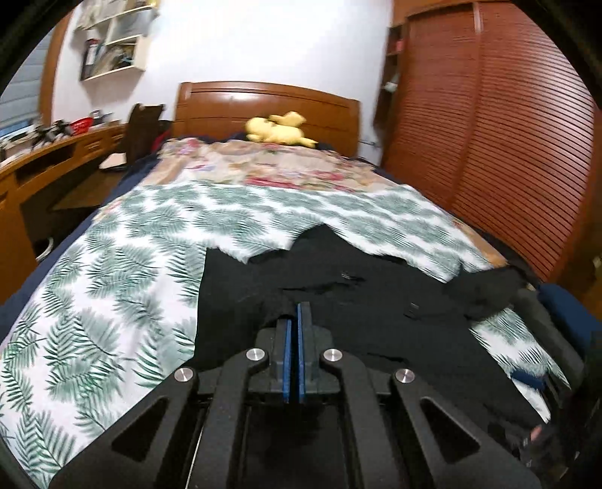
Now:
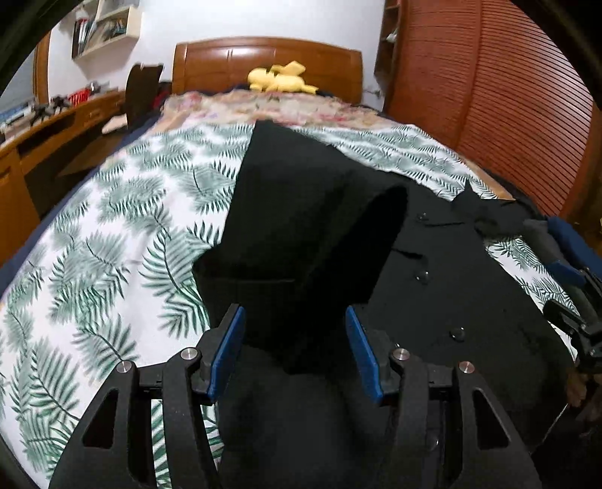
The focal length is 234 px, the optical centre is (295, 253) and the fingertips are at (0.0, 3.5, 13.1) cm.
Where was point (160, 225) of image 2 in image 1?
[151, 318]
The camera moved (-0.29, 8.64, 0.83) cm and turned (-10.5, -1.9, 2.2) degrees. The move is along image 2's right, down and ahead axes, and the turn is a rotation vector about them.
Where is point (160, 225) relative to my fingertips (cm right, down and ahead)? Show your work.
Match in image 1: (151, 318)
Lens distortion: too large to triangulate
Estimated depth ≈ 29.2 cm
Right of the camera ≈ -19.3 cm
Down from the camera ≈ -4.1 cm
From the fingertips = (right, down, depth) − fingertips = (-19.3, -4.1, 29.2) − (0.0, 3.5, 13.1) = (-19.3, -7.6, 16.1) cm
Between the fingers? no
